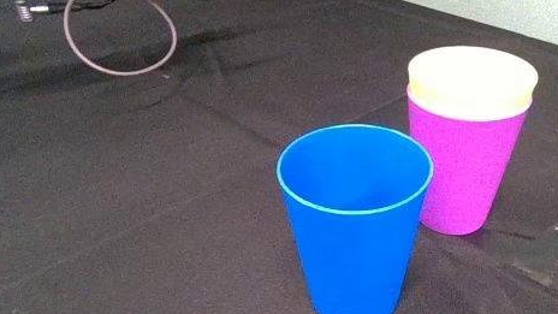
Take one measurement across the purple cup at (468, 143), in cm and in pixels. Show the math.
Real span ≈ 10.6 cm
Endpoints: (463, 235), (474, 47)
Span in pixels = √((474 - 463)² + (235 - 47)²) = 188 px
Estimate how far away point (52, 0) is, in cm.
66.8
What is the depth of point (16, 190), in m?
0.319
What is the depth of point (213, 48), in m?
0.516
